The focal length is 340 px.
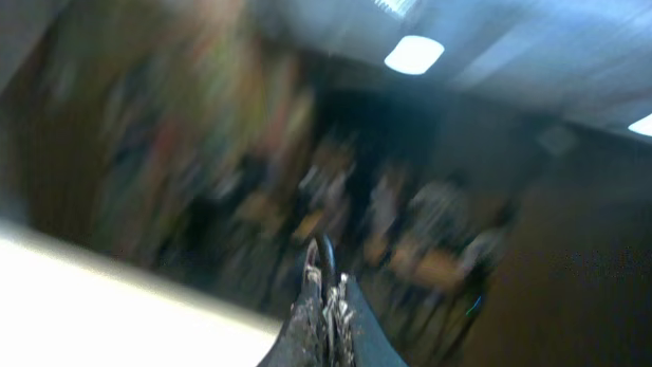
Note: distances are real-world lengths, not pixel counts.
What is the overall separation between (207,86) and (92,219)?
97.6cm

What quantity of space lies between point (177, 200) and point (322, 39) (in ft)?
4.794

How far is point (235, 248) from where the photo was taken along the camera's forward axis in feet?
6.703

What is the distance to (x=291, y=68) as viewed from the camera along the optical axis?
245.3 centimetres

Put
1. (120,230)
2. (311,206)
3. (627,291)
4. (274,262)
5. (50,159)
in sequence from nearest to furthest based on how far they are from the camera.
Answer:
1. (627,291)
2. (50,159)
3. (120,230)
4. (274,262)
5. (311,206)

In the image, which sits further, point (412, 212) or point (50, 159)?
point (412, 212)

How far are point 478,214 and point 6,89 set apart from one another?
2.668m

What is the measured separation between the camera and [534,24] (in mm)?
1772

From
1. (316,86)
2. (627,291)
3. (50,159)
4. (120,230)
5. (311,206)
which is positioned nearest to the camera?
(627,291)

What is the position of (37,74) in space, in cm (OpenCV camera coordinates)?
(-129.0, -48.7, 151.7)

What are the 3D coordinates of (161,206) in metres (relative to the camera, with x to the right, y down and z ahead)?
(-0.927, 0.131, 1.919)

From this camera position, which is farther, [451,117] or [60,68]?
[451,117]

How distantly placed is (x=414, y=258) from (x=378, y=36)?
150.2cm

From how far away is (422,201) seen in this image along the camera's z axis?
7.934ft

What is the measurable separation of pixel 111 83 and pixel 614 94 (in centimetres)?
284.5

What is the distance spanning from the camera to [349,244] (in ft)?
7.709

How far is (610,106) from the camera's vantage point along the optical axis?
2129 mm

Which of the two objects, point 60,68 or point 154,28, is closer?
point 60,68

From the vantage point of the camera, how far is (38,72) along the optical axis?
5.002 ft

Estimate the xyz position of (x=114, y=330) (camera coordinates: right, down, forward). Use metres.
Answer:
(-0.306, 0.212, 0.490)

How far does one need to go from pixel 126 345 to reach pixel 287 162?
1902mm

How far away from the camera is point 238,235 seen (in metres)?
2.082

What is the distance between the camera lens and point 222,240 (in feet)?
6.683
